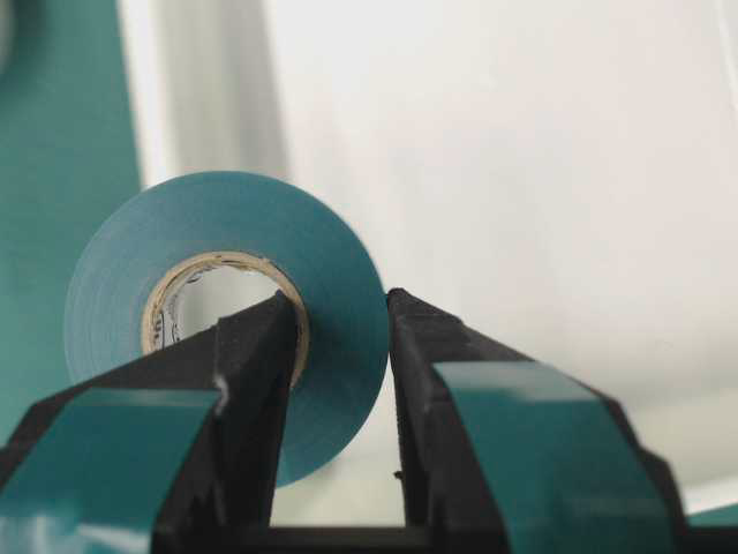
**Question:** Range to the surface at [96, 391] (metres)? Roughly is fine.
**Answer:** The depth is 0.09 metres.

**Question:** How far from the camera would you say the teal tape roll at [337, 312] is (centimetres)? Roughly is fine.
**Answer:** Estimated at 15 centimetres.

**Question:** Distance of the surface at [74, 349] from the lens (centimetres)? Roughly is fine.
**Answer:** Estimated at 15 centimetres.

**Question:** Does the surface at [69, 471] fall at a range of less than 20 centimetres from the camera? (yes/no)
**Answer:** Yes.

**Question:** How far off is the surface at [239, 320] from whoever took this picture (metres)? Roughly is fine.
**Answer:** About 0.13 metres from the camera.

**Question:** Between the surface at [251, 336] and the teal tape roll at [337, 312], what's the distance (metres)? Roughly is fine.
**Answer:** Close to 0.03 metres.

